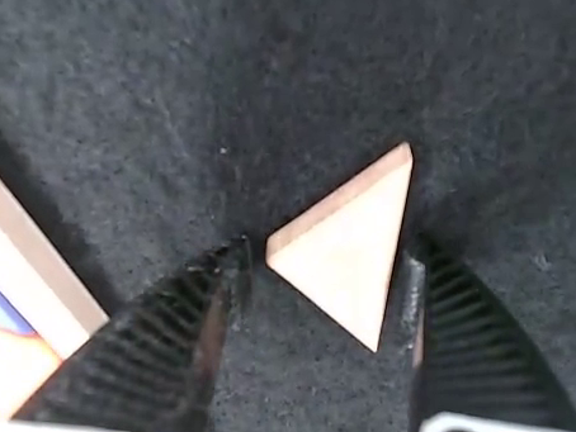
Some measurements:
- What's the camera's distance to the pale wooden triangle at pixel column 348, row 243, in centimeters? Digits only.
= 11.3
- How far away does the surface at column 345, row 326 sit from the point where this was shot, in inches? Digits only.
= 5.0
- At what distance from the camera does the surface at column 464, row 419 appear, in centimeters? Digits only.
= 8.2
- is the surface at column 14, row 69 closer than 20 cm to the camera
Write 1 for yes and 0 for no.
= 1
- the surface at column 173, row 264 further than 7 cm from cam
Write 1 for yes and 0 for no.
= 1
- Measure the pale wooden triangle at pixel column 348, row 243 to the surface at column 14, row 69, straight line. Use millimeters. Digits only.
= 67
